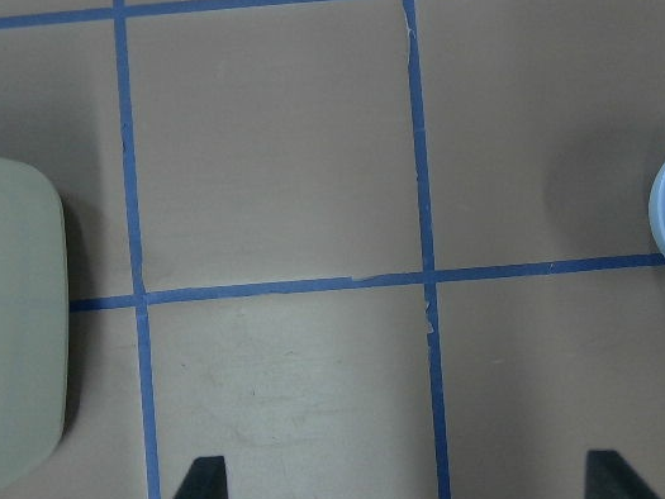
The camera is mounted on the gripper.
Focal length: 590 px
Q1. Depth of pixel <457, 148> from the viewer?
[A] 482 mm
[B] 211 mm
[C] 319 mm
[D] 140 mm
A1. [A] 482 mm

Q2. So how far away from us is pixel <253, 484> in this picture?
[A] 99 mm
[B] 287 mm
[C] 490 mm
[D] 168 mm
A2. [C] 490 mm

Q3. Roughly how far is pixel <253, 484> from pixel <457, 148> in the actual scene?
[A] 105 mm
[B] 326 mm
[C] 574 mm
[D] 185 mm
A3. [B] 326 mm

